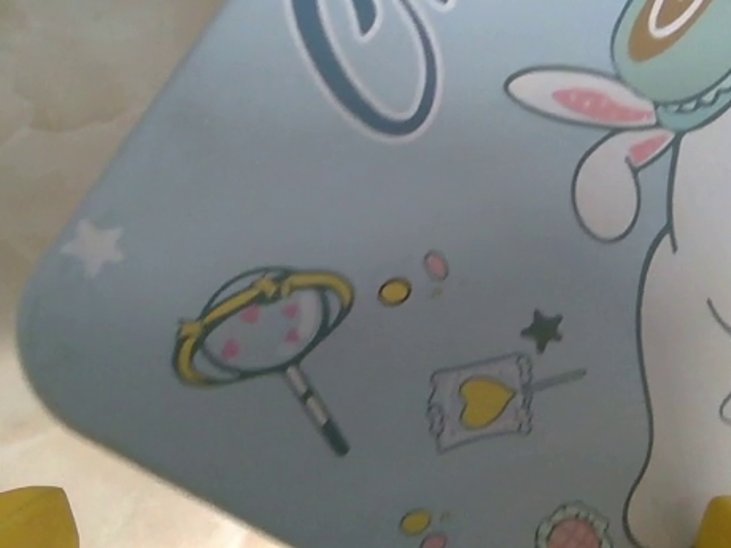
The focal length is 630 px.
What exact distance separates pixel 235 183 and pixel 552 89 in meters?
0.041

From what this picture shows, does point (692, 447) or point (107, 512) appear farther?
point (107, 512)

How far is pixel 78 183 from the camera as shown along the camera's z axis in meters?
0.139

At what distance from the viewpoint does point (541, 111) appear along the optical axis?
0.259ft

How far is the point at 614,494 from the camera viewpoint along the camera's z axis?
8.6cm

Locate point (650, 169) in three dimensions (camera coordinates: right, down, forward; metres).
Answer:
(0.039, -0.014, 0.084)

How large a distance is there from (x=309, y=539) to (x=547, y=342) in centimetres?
4.0

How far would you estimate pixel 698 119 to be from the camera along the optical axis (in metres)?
0.085

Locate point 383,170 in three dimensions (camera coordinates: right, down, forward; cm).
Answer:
(0.2, -1.2, 7.5)

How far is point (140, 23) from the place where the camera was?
0.140 meters

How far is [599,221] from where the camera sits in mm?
82

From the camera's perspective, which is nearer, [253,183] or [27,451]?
[253,183]

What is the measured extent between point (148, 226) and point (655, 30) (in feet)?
0.225

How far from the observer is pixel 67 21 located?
13.7 cm

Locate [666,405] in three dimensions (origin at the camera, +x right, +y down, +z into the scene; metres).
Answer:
(0.042, 0.019, 0.086)

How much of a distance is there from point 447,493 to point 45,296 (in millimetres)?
55

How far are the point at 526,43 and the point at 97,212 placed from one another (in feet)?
0.179

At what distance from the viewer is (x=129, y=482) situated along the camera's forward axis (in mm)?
145

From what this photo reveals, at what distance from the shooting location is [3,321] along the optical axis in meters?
0.137

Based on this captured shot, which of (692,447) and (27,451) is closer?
(692,447)

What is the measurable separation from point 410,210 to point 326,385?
0.077ft
